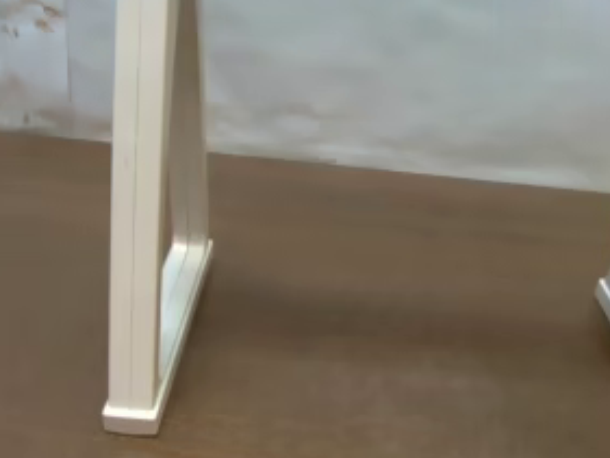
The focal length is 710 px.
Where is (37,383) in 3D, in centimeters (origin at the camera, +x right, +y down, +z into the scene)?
(-13.6, 7.9, 36.2)

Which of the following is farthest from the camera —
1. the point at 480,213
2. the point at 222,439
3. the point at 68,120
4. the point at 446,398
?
the point at 68,120

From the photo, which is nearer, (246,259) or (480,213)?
(246,259)

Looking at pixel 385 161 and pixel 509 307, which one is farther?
pixel 385 161

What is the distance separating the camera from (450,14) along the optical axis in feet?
1.912

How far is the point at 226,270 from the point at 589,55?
355 millimetres

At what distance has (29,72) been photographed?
0.617 metres

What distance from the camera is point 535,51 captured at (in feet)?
1.937

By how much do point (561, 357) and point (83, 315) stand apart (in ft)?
0.927

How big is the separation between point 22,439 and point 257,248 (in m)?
0.216

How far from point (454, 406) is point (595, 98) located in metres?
0.352

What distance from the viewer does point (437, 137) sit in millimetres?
626

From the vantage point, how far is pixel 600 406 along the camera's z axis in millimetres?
381

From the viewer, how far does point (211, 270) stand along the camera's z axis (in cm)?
47.1

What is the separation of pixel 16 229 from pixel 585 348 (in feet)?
1.254

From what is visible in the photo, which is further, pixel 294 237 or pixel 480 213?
pixel 480 213

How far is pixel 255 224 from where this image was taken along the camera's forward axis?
1.734 ft

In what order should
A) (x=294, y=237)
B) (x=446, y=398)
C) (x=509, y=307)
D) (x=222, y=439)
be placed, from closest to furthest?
(x=222, y=439), (x=446, y=398), (x=509, y=307), (x=294, y=237)

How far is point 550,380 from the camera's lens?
0.398 metres

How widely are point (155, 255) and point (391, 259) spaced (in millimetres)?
227

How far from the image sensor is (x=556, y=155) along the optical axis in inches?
24.64

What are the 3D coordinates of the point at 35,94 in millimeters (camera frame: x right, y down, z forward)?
(-234, -117, 625)

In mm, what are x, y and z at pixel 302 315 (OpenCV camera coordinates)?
(-1, 53, 435)
